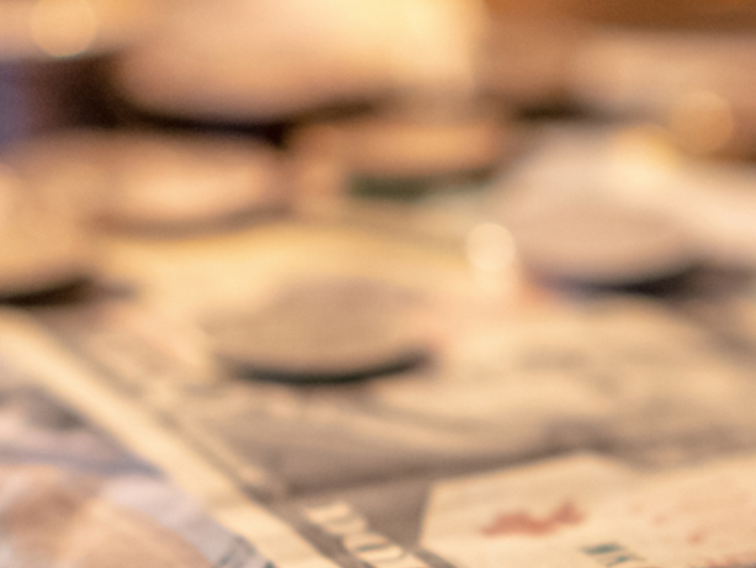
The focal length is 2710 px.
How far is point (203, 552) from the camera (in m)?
0.159
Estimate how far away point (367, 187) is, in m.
0.229
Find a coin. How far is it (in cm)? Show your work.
Pixel: (159, 178)
Edge pixels: (13, 162), (290, 189)
Size in pixels = √((290 − 13)² + (189 − 162)²) = 278 px
Actual size ≈ 2.4 cm
Distance = focal length × actual size / size in pixels = 2710 × 2.4 / 278 = 23.4 cm
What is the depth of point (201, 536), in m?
0.161
